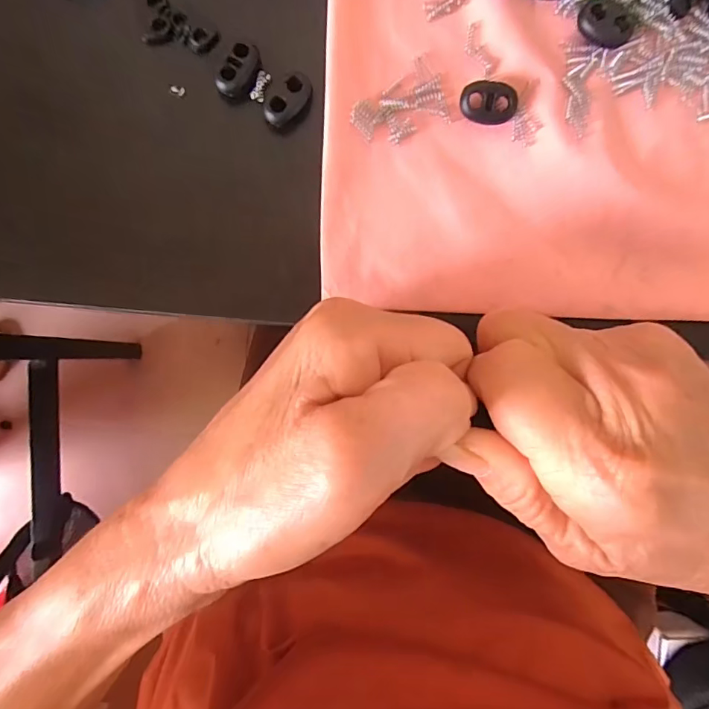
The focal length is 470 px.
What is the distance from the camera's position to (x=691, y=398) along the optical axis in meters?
0.128

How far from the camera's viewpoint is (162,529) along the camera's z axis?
0.125 meters

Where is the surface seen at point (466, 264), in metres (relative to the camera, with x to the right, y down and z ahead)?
(0.045, -0.036, 0.187)

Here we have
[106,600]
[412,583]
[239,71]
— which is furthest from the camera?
[412,583]

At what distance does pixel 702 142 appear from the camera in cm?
19.0

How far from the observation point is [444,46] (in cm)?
18.6

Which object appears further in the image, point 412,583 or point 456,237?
point 412,583

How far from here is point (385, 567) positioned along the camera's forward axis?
0.274 meters

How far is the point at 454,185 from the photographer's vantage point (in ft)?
0.617

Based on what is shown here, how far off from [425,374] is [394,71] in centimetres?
13.8

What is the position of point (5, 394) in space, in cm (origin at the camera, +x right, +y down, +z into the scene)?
(-68.4, 7.8, 91.4)

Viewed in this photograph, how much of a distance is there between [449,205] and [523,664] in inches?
9.33

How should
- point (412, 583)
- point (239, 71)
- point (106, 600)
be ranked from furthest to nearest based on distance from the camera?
1. point (412, 583)
2. point (239, 71)
3. point (106, 600)

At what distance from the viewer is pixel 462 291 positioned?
186mm

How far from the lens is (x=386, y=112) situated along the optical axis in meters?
0.182

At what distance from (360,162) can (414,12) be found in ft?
0.211

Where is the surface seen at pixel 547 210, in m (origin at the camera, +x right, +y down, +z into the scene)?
(0.077, -0.057, 0.186)

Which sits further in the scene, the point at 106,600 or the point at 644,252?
the point at 644,252

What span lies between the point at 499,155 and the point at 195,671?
29.6 cm

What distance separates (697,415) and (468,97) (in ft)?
0.453

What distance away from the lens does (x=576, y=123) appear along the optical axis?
0.182 meters

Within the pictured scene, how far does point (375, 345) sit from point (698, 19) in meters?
0.195

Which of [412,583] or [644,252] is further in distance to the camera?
[412,583]
